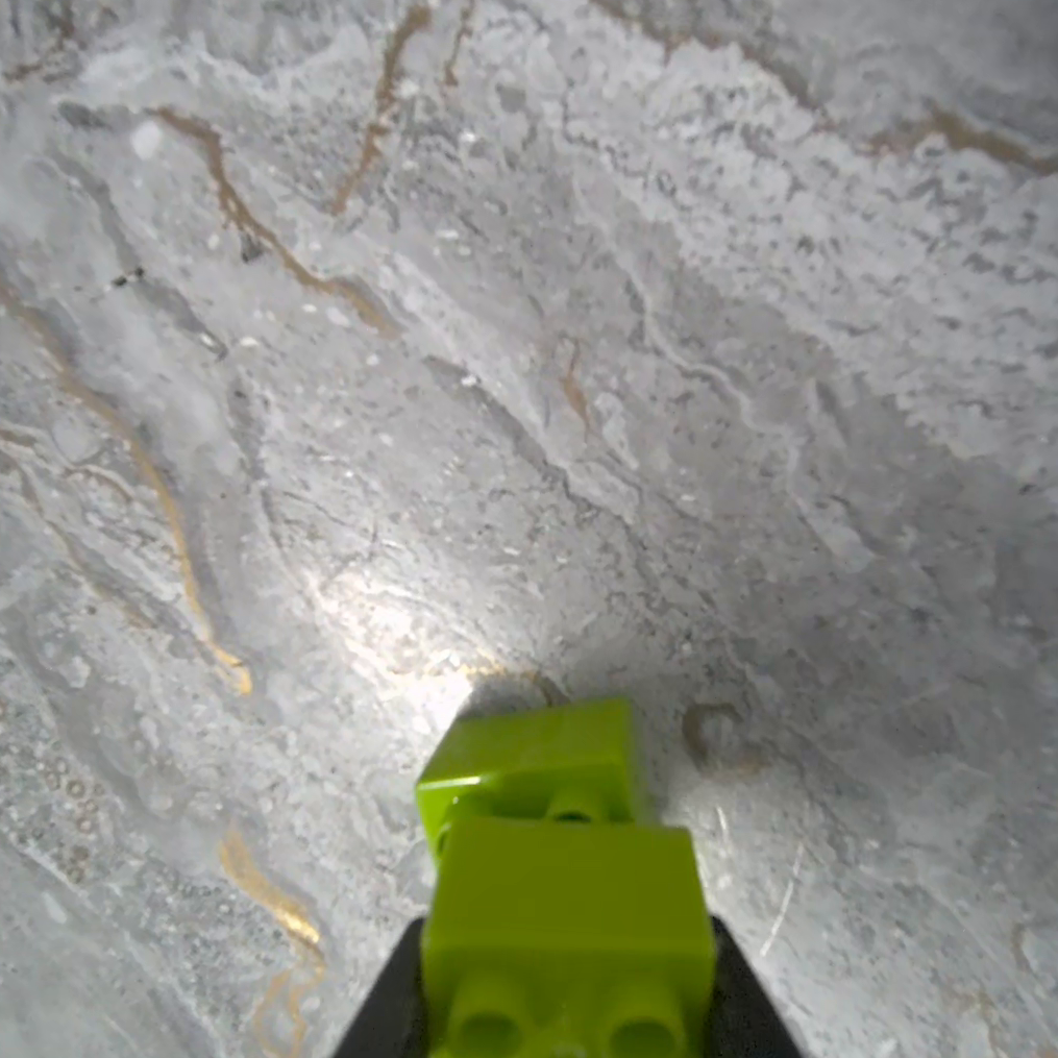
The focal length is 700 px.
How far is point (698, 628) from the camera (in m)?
0.108
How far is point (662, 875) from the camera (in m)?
0.085
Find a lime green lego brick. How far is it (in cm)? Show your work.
Location: (570, 928)
Endpoints: (424, 993), (707, 1005)
Size in the image = √((707 - 424)² + (1005 - 993)²) = 283 px
True size ≈ 3.2 cm
Distance = focal length · true size / size in the image = 700 · 3.2 / 283 = 7.9 cm
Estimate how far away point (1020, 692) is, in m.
0.104
